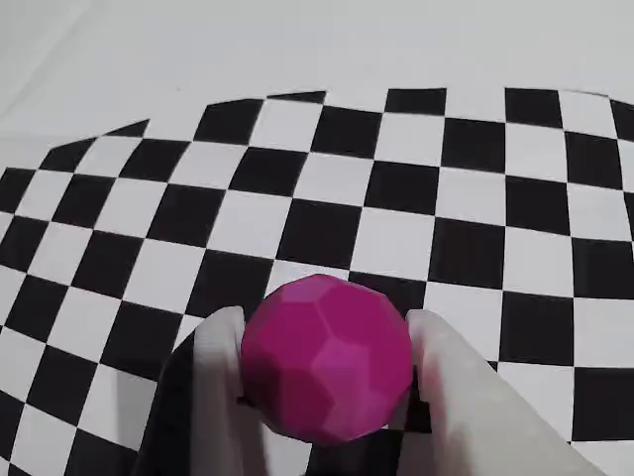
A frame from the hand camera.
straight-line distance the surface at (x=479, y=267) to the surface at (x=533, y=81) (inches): 3
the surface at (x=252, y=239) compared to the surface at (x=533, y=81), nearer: surface at (x=252, y=239)
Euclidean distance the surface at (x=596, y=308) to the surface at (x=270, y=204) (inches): 4
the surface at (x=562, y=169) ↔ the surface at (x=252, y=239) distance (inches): 4
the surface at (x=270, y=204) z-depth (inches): 6
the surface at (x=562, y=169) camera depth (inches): 6
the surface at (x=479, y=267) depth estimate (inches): 5
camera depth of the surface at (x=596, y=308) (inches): 5
